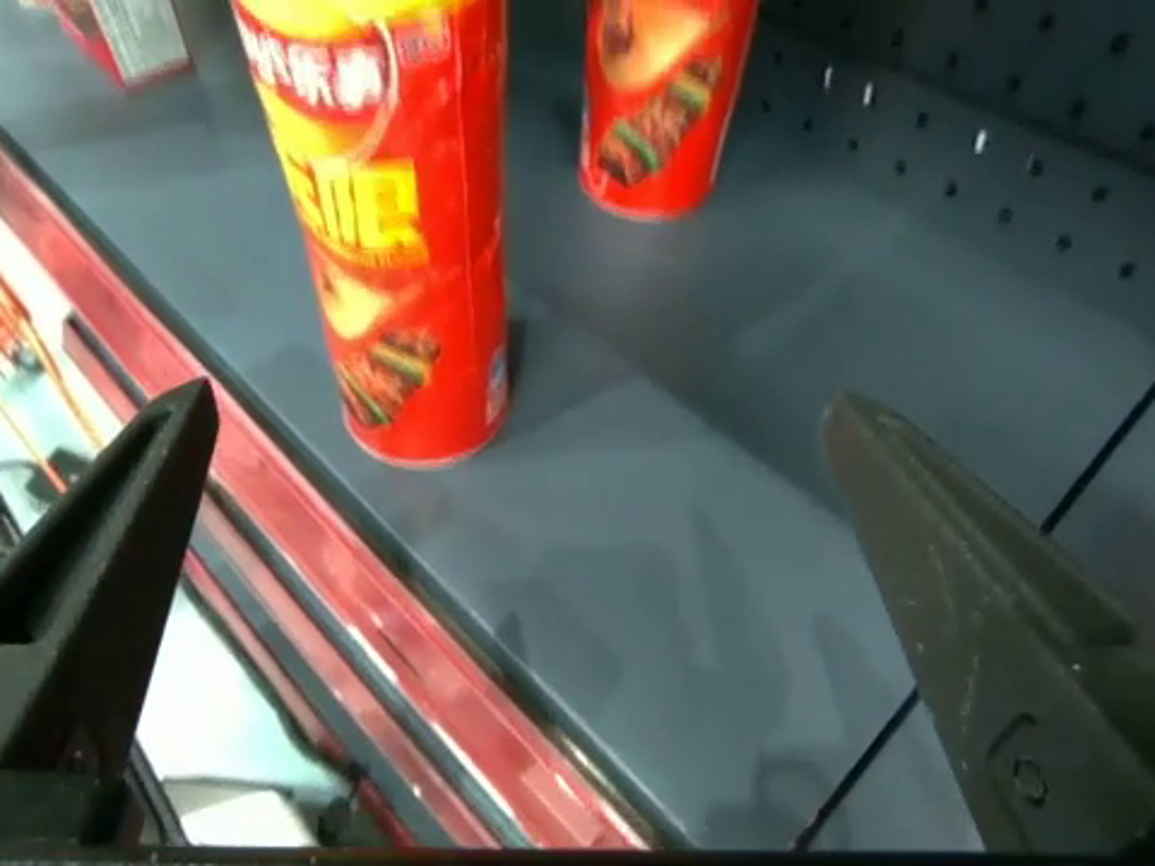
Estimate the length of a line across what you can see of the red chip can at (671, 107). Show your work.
Actual size ≈ 6.4 cm
Edges: (588, 103), (730, 111)
Size in the image = √((730 − 588)² + (111 − 103)²) = 142 px
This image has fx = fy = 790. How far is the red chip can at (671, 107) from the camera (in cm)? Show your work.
Depth = focal length × actual size / size in the image = 790 × 6.4 / 142 = 35.6 cm
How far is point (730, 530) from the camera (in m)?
0.29
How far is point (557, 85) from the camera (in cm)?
46.2
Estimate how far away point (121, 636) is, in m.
0.09
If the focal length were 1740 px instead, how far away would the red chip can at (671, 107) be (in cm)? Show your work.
Depth = focal length × actual size / size in the image = 1740 × 6.4 / 142 = 78.4 cm
